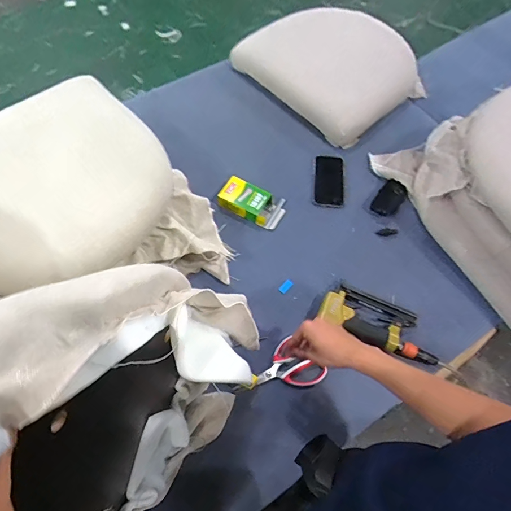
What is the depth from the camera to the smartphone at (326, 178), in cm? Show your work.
Opposite edges: (328, 156), (328, 207)
Real size parallel to the image plane ~ 13.0 cm
Size in the image = 207 - 156 = 51 px
Focal length ~ 370 px
Depth = focal length * real size / size in the image = 370 * 13.0 / 51 = 94.3 cm
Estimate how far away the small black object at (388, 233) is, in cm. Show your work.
Opposite edges: (375, 232), (398, 232)
Real size parallel to the image plane ~ 5.4 cm
Size in the image = 398 - 375 = 23 px
Depth = focal length * real size / size in the image = 370 * 5.4 / 23 = 86.9 cm
